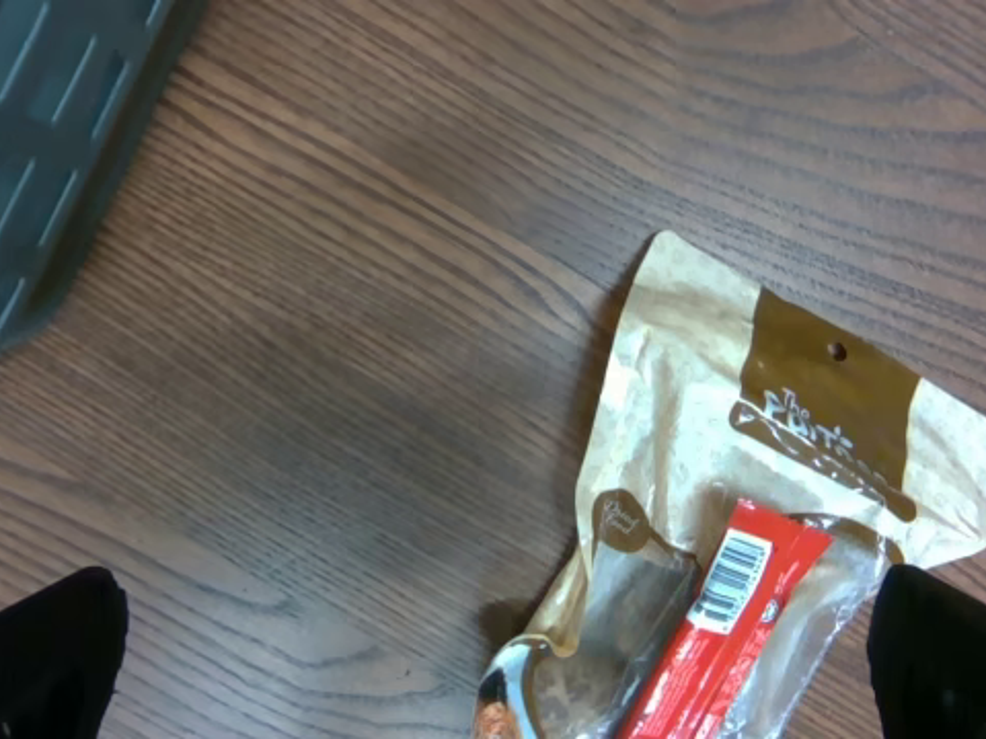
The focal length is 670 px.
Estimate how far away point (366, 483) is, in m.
0.253
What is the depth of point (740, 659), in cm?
21.1
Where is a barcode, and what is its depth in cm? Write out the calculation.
Pixel: (746, 551)
Edges: (710, 628), (752, 537)
Apparent span = sqrt((752 - 710)**2 + (628 - 537)**2) = 100 px
Actual span ~ 3.2 cm
Distance from the camera = focal length * actual span / apparent span = 670 * 3.2 / 100 = 21.4 cm
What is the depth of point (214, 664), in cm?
26.2
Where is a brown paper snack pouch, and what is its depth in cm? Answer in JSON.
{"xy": [759, 409], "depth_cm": 21.3}
